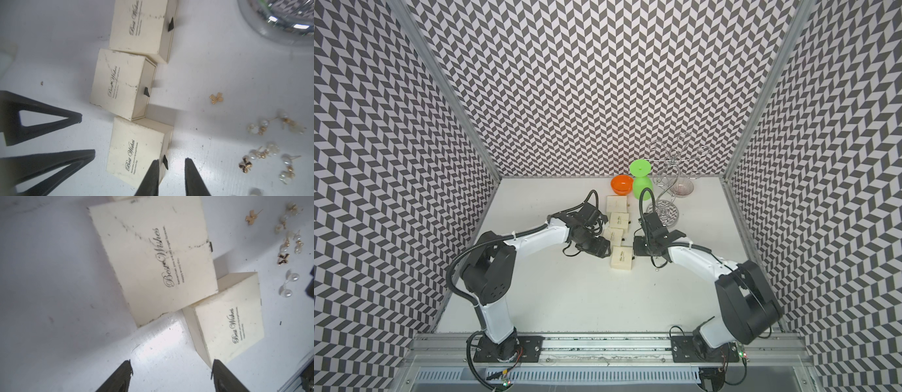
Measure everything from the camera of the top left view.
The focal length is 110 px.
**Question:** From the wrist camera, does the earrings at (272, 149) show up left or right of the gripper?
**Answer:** right

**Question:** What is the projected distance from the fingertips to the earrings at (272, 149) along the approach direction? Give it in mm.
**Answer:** around 29 mm

